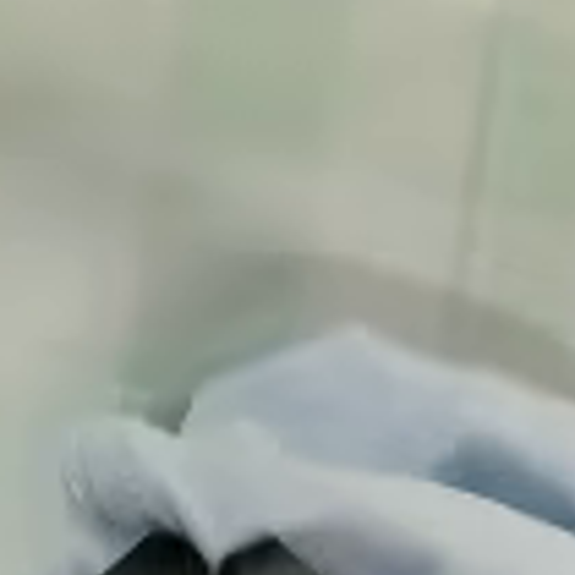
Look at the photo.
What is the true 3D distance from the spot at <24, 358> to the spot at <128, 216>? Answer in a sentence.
Measured point to point, the spot at <24, 358> and the spot at <128, 216> are 3.4 centimeters apart.

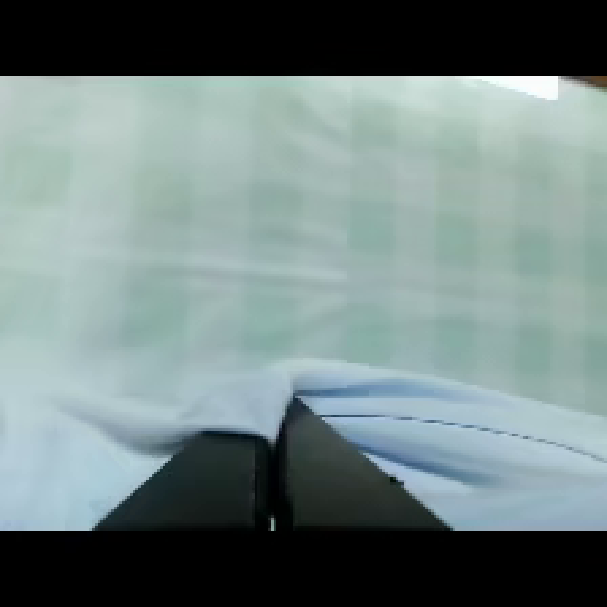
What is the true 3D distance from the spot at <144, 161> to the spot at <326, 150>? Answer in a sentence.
Measured point to point, the spot at <144, 161> and the spot at <326, 150> are 12.4 centimeters apart.

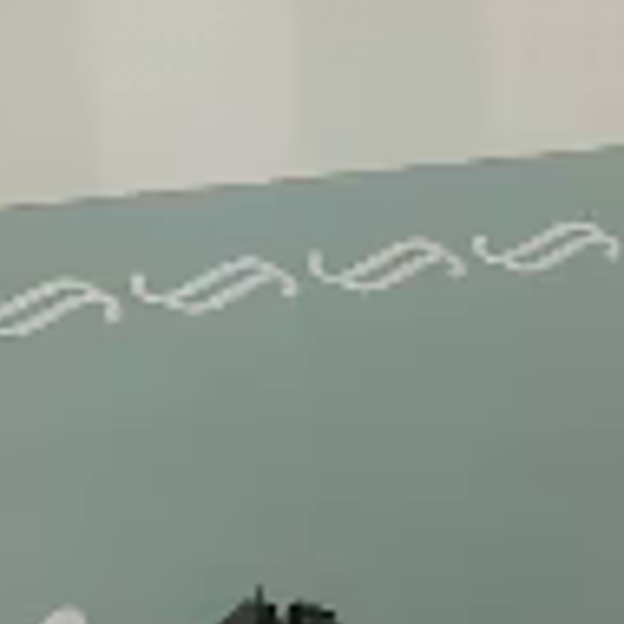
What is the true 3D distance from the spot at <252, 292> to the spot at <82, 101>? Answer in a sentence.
Measured point to point, the spot at <252, 292> and the spot at <82, 101> are 4.7 centimeters apart.

